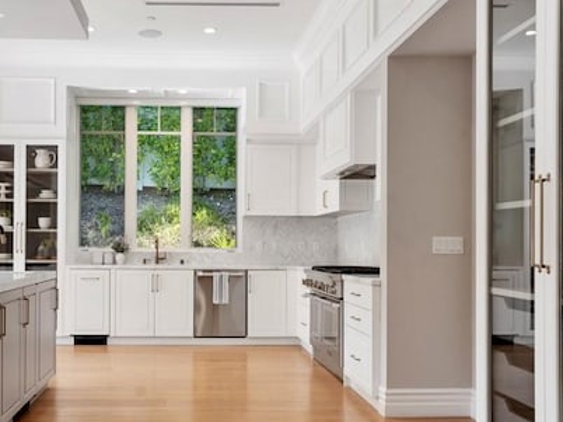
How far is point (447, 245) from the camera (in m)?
3.553
